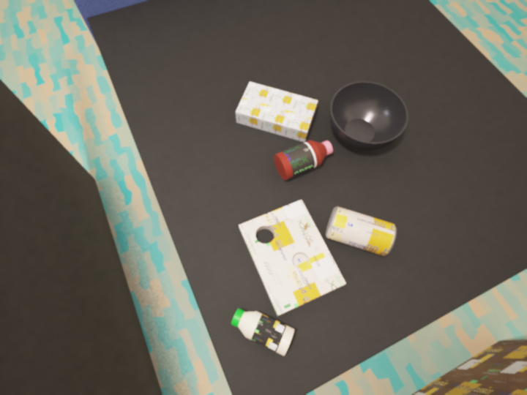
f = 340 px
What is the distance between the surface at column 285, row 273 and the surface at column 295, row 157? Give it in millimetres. 238
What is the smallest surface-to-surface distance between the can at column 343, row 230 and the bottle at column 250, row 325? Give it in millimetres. 184
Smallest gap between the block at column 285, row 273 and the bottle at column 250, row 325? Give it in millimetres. 10
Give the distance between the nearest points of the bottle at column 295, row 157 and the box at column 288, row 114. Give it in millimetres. 21
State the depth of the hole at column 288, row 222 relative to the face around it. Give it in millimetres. 5
